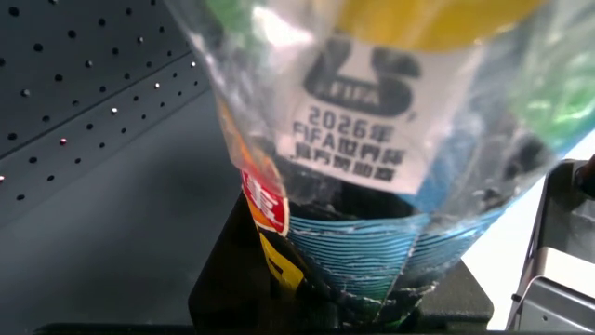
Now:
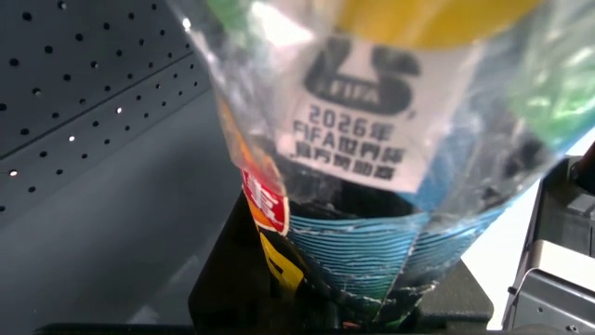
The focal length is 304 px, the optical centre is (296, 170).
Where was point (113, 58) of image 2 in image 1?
[109, 56]
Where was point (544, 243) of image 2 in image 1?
[549, 250]
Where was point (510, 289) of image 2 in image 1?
[514, 297]
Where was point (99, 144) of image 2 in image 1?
[94, 148]
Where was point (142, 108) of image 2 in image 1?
[140, 109]
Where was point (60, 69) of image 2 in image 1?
[52, 69]
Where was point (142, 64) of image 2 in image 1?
[140, 63]
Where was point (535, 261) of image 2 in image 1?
[539, 269]
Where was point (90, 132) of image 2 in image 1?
[84, 136]
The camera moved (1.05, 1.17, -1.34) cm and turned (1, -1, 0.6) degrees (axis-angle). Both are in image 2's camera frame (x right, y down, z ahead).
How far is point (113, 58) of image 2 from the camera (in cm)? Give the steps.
Match in image 1: (109, 56)
Lens distortion: small
Corrected for the turn = (109, 56) rotated by (-1, 1, -0.6) degrees = (116, 65)
Disparity in y = 65 − 58 = 7 px, too small to triangulate
Depth by eye ≈ 27.5 cm
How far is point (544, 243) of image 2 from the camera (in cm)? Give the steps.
Match in image 1: (549, 250)
Lens distortion: small
Corrected for the turn = (549, 250) rotated by (-1, 1, -0.6) degrees = (560, 254)
Disparity in x = 560 − 544 = 16 px
Pixels from centre = 560 − 296 = 264 px
Depth = (focal length × move right − pixels from centre × move ahead) / disparity = (304 × 1.05 − 264 × (-1.34)) / 16 = (319.2 − (-353.76)) / 16 = 672.96 / 16 = 42.1 cm
